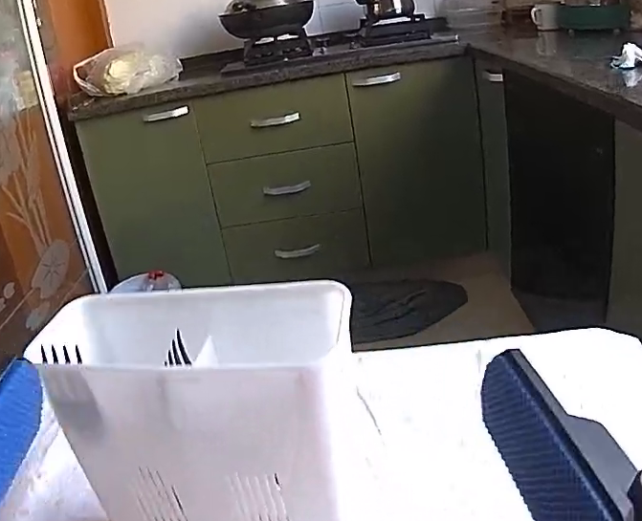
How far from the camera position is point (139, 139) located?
1751mm

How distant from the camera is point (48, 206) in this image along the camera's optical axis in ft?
5.192

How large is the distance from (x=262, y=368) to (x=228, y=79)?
1.603 m

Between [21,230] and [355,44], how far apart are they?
1.166 m

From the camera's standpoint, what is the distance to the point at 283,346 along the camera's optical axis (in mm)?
276

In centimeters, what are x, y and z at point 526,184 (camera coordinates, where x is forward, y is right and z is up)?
(141.2, 52.0, 18.2)

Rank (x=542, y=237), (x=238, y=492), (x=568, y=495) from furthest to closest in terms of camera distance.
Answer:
(x=542, y=237), (x=238, y=492), (x=568, y=495)

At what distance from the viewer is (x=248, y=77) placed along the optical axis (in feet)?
5.500

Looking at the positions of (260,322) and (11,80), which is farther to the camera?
(11,80)

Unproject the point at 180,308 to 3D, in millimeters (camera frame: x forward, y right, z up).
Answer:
(283, -68, -24)

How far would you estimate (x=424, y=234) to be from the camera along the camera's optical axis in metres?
1.944

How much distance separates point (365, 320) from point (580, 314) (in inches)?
31.62

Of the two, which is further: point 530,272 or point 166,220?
point 166,220

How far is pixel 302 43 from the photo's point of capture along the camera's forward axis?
1.863 m

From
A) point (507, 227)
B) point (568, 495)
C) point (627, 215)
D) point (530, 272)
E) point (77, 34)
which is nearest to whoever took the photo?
point (568, 495)

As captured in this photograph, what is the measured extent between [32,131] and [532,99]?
1.336 metres

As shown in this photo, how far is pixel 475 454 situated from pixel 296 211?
1.563m

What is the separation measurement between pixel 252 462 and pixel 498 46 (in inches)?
59.14

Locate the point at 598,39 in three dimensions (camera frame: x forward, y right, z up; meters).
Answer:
(1.397, 0.771, 0.574)

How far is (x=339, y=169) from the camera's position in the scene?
1.826 meters

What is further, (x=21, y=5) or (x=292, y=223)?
(x=292, y=223)

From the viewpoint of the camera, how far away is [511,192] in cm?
154.5

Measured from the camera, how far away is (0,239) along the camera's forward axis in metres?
1.311
